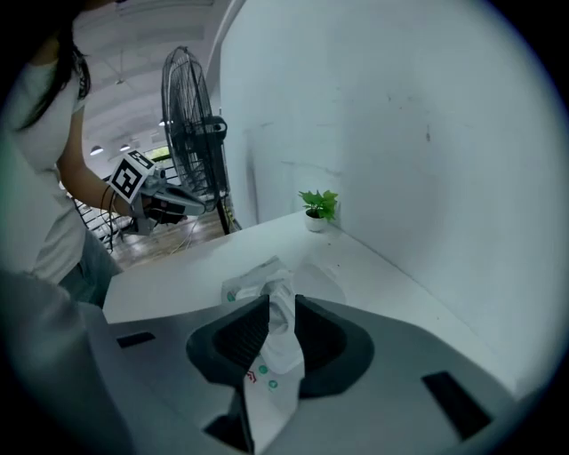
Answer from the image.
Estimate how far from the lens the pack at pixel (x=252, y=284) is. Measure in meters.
approx. 0.164 meters
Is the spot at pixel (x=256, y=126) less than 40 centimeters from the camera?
no
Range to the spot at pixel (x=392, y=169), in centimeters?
approx. 19.4 centimeters
